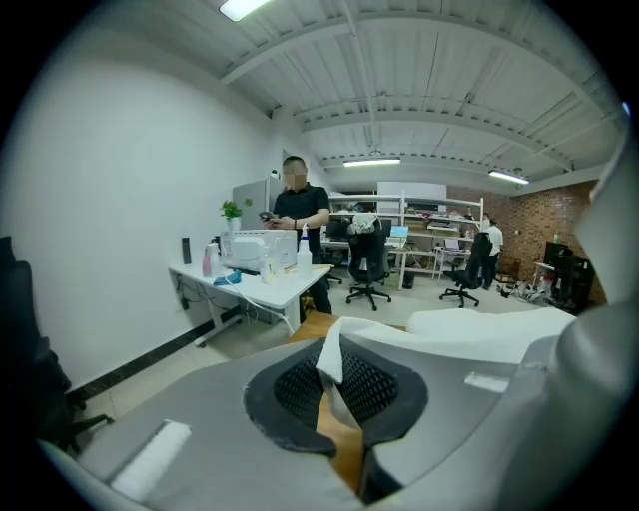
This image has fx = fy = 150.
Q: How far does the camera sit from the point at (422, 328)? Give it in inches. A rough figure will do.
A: 11 in.
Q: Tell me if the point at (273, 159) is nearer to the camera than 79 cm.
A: No.
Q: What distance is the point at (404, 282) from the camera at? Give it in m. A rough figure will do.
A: 2.48 m.
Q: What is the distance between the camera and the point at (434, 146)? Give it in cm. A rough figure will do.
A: 212 cm.
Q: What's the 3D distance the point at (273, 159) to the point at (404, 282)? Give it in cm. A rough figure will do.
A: 287 cm.
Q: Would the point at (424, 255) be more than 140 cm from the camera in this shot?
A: Yes.
